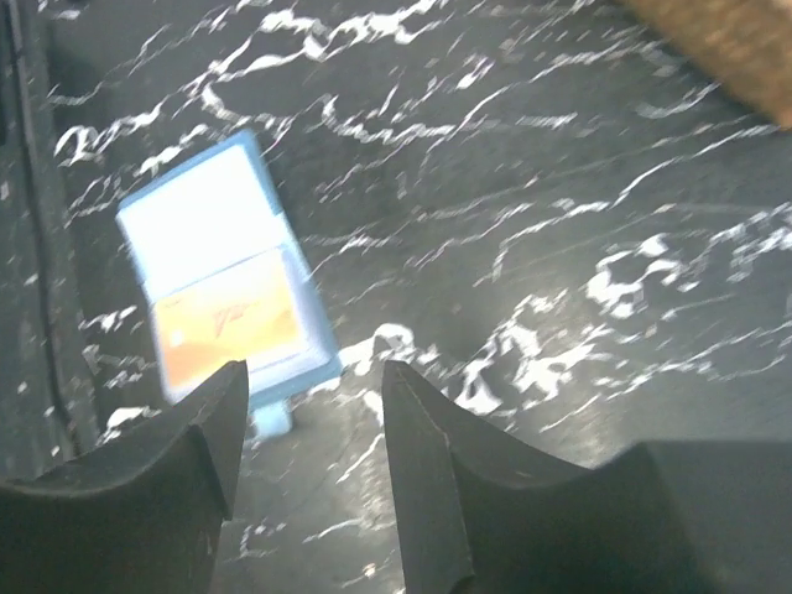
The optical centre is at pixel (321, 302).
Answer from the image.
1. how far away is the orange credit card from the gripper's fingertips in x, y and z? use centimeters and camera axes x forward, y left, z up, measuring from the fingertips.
15.7, 5.2, 0.8
